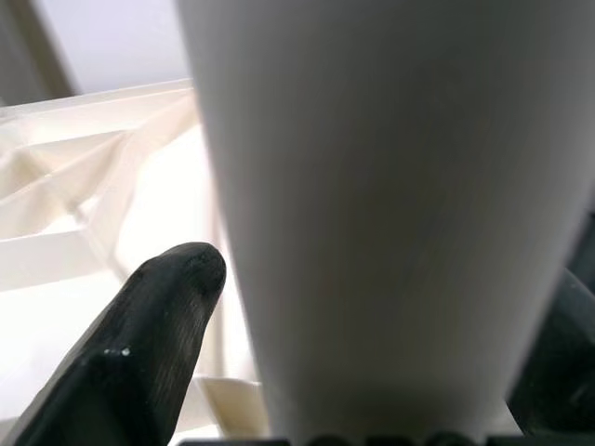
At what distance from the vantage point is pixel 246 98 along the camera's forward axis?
69 millimetres

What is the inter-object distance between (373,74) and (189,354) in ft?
0.19

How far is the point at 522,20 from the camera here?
66 millimetres

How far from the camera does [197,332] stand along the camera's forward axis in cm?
7.8

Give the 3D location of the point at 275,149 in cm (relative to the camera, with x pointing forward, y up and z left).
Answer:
(6.3, 1.1, 0.3)

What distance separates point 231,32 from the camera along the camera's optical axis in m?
0.08

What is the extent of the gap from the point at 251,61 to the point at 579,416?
79 millimetres

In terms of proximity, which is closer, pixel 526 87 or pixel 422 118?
pixel 422 118

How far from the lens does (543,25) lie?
7.2cm

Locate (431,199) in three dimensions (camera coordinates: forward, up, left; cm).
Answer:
(5.1, 0.3, -1.8)

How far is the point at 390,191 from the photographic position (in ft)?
0.16

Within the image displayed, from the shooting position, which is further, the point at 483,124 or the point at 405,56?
the point at 483,124

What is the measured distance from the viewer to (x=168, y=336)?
6.7cm

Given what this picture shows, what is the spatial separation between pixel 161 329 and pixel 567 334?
0.07 metres

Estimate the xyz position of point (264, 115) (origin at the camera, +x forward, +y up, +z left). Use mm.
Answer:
(62, 17, 5)

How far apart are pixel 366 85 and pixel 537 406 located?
67mm

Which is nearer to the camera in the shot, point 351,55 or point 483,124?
point 351,55

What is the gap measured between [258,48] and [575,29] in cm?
6.8

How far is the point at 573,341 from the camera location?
6.2cm

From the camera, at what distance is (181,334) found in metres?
0.07
